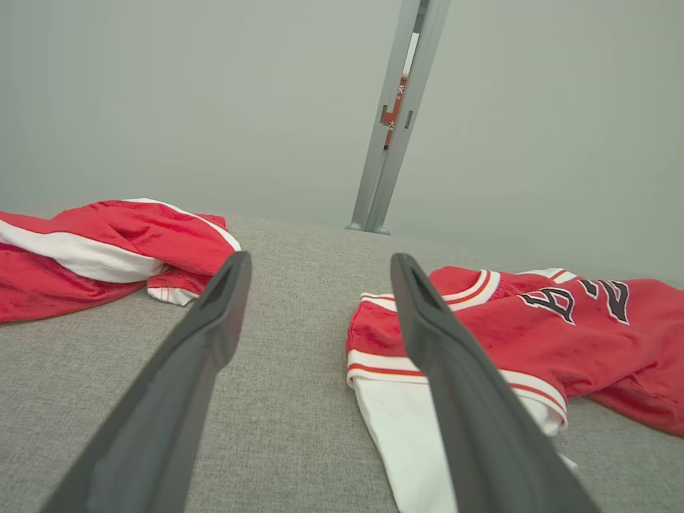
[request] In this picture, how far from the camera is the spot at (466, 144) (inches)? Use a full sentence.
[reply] Measured from the camera, the spot at (466, 144) is 29.1 in away.
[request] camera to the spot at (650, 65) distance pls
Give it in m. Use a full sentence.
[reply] The z-distance from the camera to the spot at (650, 65) is 0.698 m.
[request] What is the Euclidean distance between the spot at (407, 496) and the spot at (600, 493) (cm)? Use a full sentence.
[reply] The straight-line distance between the spot at (407, 496) and the spot at (600, 493) is 12.5 cm.
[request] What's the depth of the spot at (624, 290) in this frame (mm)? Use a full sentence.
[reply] The spot at (624, 290) lies at roughly 341 mm from the camera.
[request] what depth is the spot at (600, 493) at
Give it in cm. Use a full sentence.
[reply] The range from the camera to the spot at (600, 493) is 22.1 cm.
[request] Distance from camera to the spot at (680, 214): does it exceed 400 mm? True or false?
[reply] true
